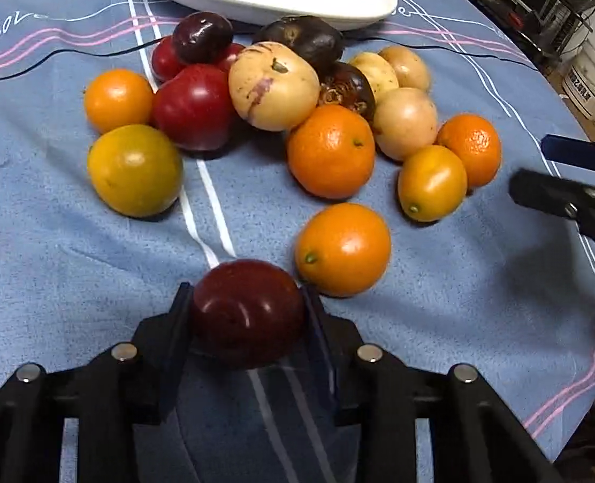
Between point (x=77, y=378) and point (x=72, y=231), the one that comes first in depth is point (x=77, y=378).
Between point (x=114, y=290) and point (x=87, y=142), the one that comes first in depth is point (x=114, y=290).
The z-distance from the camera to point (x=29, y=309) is 9.8 cm.
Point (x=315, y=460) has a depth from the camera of 10.7 cm.
